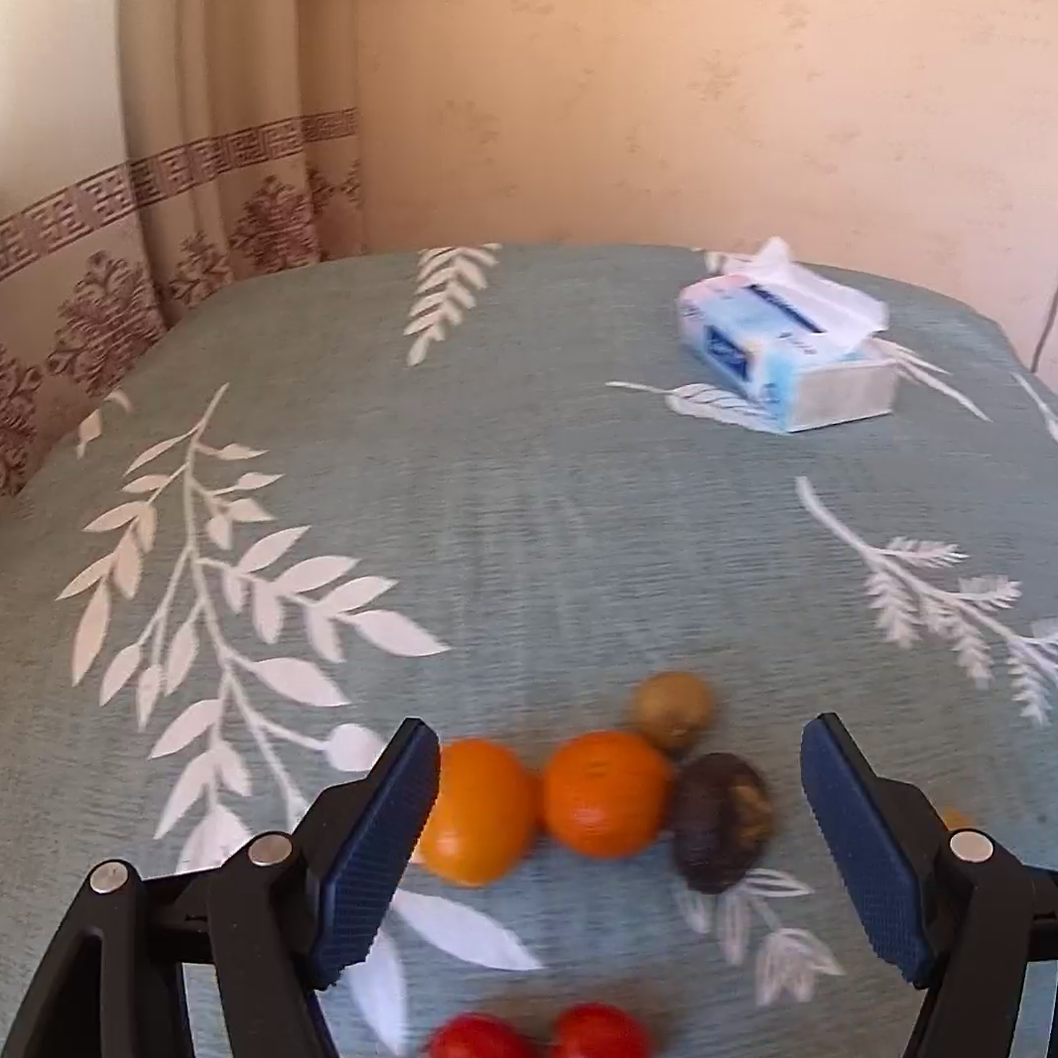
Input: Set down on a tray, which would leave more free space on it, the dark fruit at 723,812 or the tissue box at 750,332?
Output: the dark fruit
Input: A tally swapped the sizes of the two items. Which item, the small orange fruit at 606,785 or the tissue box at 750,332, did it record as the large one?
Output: the small orange fruit
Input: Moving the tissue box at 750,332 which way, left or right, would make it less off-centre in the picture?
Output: left
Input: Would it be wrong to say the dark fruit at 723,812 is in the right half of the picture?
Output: no
